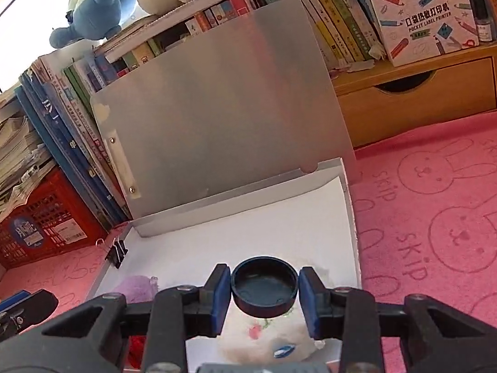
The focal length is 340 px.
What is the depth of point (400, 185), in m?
0.341
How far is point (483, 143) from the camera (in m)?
0.331
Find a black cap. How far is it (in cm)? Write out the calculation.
Location: (265, 286)
Opposite edges: (264, 256), (264, 318)
Size in pixels = 318 − 256 = 62 px
Real size ≈ 2.7 cm
Distance from the camera = focal length × real size ÷ size in pixels = 340 × 2.7 ÷ 62 = 14.8 cm
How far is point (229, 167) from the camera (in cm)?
42.4
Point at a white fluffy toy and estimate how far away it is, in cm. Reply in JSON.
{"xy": [268, 342], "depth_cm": 20.2}
